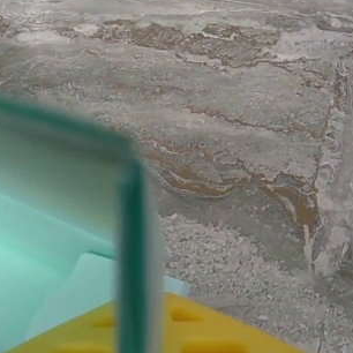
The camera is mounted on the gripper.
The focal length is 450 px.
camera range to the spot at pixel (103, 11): 315 mm.
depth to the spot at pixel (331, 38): 292 mm.
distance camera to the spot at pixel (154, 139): 241 mm.
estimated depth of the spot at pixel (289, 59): 280 mm.
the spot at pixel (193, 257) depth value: 199 mm.
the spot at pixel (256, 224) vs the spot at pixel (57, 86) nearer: The spot at pixel (256, 224).
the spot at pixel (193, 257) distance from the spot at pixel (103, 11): 201 mm.
